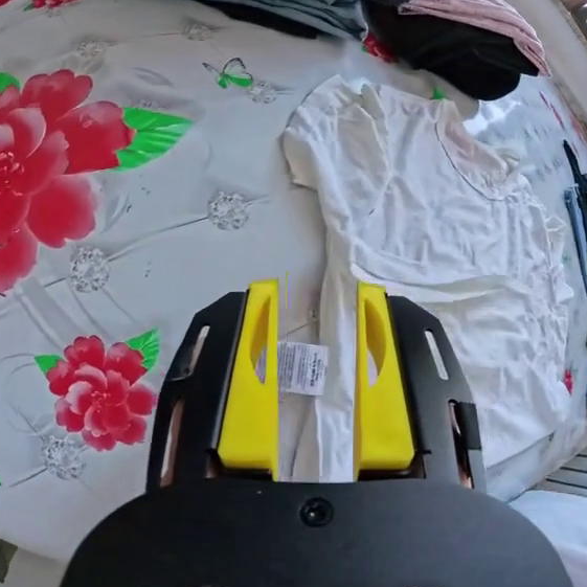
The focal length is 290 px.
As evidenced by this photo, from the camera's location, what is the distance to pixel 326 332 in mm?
261

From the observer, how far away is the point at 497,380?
1.123ft

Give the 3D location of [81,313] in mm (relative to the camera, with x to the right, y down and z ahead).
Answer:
(-159, 16, 189)

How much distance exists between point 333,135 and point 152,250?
0.227 m

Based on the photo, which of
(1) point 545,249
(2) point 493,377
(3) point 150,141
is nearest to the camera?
(3) point 150,141

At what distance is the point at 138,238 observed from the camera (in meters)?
0.213

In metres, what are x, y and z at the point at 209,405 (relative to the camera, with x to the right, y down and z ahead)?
(-0.023, 0.029, 0.074)

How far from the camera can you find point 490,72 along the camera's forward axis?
0.382m

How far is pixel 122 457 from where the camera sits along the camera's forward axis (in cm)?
18.0

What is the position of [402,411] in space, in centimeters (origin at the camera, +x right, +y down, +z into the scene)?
(2.8, 3.1, 7.0)

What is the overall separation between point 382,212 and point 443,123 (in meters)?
0.252

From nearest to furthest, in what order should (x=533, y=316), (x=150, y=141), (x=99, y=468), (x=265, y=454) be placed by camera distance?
(x=265, y=454) → (x=99, y=468) → (x=150, y=141) → (x=533, y=316)

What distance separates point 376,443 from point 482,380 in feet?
1.190

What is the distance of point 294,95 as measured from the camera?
0.289m

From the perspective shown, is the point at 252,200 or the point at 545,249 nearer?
the point at 252,200

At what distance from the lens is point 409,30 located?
0.341m

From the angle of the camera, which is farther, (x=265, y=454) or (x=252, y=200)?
(x=252, y=200)

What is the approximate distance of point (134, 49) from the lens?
222mm

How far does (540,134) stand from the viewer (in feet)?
2.127

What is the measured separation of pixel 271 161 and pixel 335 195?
0.072m

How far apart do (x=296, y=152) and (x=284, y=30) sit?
0.209m

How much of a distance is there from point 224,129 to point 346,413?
11.38 inches
